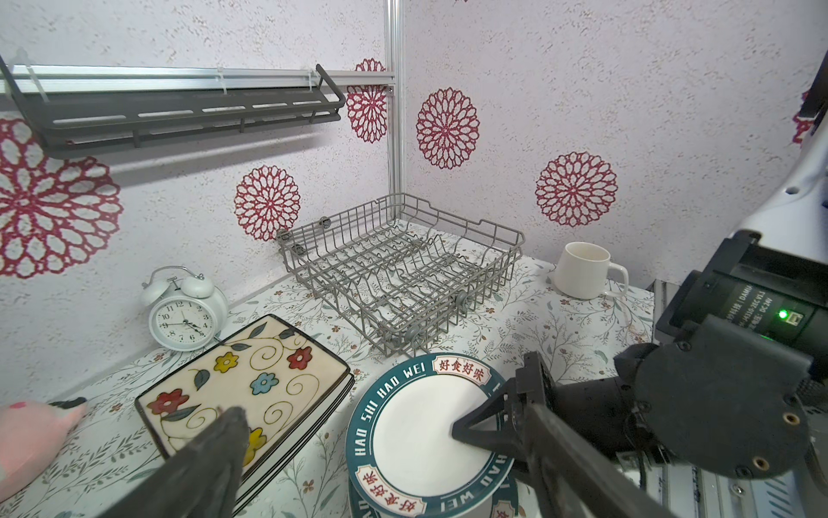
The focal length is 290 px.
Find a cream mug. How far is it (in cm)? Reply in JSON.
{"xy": [584, 265], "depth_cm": 59.1}
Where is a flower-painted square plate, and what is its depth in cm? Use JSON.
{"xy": [268, 371], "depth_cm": 43.2}
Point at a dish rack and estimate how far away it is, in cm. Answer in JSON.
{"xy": [403, 277], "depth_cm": 70.5}
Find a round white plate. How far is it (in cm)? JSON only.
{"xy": [418, 473], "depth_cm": 27.8}
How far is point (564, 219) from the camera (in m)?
0.744
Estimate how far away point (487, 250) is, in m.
0.803
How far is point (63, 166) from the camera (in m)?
0.429
